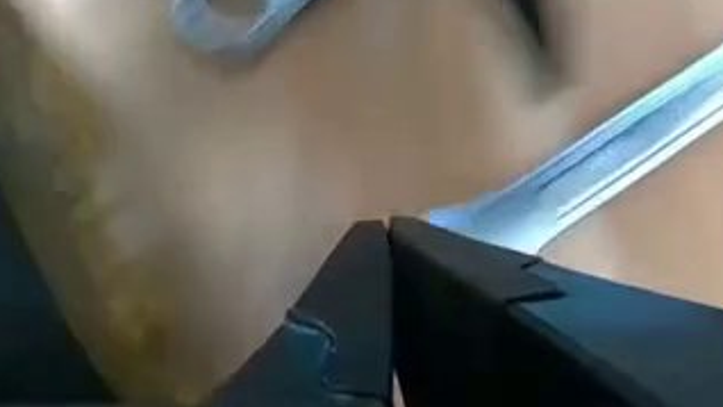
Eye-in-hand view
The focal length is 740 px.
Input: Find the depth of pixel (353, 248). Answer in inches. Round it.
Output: 4 in
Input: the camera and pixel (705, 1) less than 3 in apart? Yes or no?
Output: No
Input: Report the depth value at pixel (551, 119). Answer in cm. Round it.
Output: 13 cm
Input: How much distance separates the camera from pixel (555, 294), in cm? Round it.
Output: 7 cm
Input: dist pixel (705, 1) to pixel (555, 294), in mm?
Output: 98 mm
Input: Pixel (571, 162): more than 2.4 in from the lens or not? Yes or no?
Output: Yes
